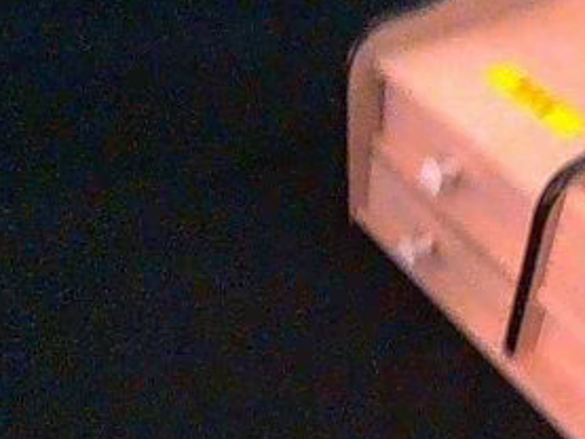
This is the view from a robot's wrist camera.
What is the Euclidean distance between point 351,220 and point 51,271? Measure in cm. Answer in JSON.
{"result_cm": 13.5}
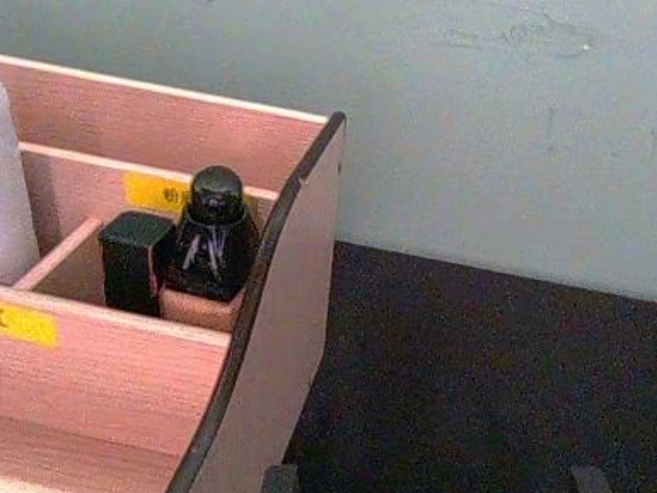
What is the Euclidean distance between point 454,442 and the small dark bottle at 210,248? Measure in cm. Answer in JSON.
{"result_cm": 16.8}
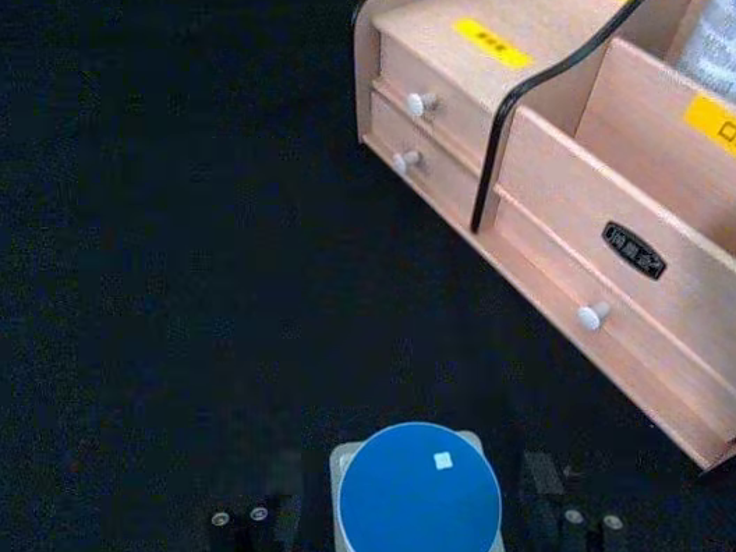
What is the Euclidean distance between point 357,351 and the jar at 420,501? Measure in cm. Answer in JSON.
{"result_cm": 10.3}
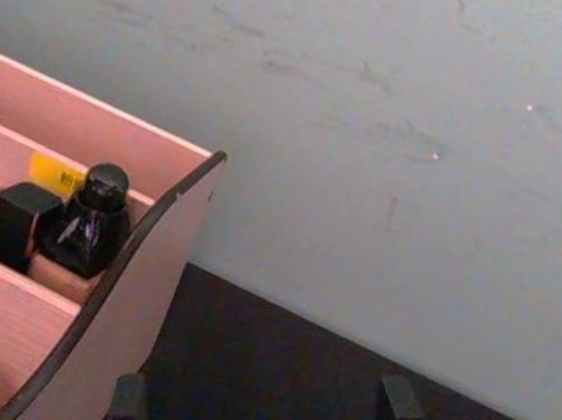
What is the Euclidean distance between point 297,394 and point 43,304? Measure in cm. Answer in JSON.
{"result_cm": 21.4}
